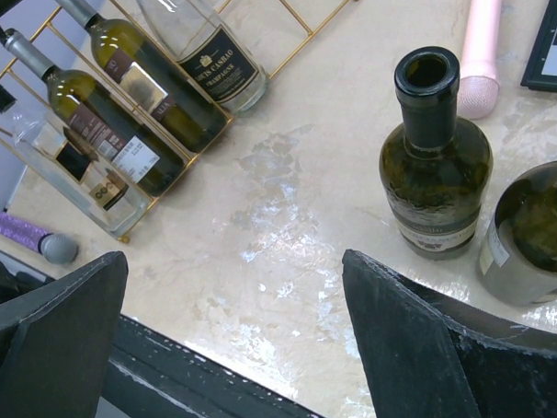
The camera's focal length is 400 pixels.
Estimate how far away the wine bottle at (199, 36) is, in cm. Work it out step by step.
True span: about 7.8 cm
Edge pixels: (175, 58), (220, 19)
Span in pixels = sqrt((220 - 175)^2 + (58 - 19)^2) = 60 px
Distance from the camera = focal length * true span / span in pixels = 400 * 7.8 / 60 = 52.0 cm
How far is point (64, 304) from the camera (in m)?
0.093
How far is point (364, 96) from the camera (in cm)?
52.7
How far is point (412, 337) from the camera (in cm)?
9.5
